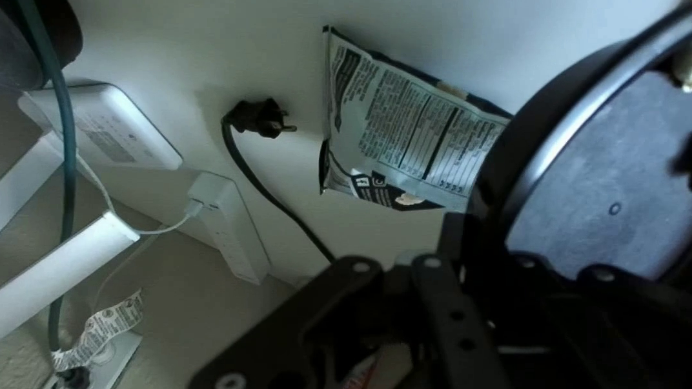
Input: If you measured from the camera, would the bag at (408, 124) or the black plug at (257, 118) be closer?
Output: bag
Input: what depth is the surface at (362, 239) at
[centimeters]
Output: 49.7
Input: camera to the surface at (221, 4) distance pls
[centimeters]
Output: 32.3
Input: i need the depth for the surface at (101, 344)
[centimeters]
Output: 58.4
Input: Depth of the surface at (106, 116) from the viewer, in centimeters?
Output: 51.0
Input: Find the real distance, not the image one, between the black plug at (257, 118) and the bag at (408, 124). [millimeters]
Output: 146
